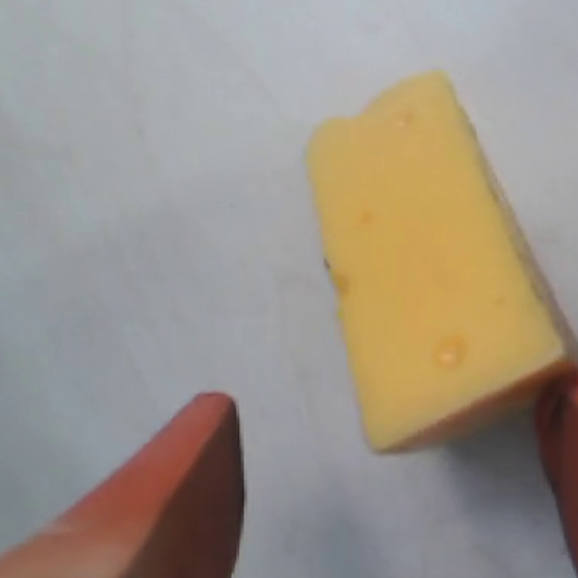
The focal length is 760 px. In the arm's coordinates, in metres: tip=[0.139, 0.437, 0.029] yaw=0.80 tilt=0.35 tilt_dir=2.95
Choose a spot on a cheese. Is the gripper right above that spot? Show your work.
Cheese: at (456, 334)
Where the gripper would land: (403, 451)
Error right in the picture: about 0.009 m
Error up in the picture: about 0.021 m
Picture right, in the arm's axes = (cos(yaw), sin(yaw)) = (cos(0.80), sin(0.80)) = (0.697, 0.717)
Picture up, in the arm's axes = (-sin(yaw), cos(yaw)) = (-0.717, 0.697)
Move = error right * picture right + error up * picture up = 0.009 * (0.697, 0.717) + 0.021 * (-0.717, 0.697) = (-0.009, 0.021) m
New position = tip + move = (0.139, 0.437) + (-0.009, 0.021) = (0.130, 0.458) m
Length of the move = sqrt((-0.009)^2 + 0.021^2) = 0.023 m
Lined up (within 0.02 m)? 0.023 >= 0.02, so no
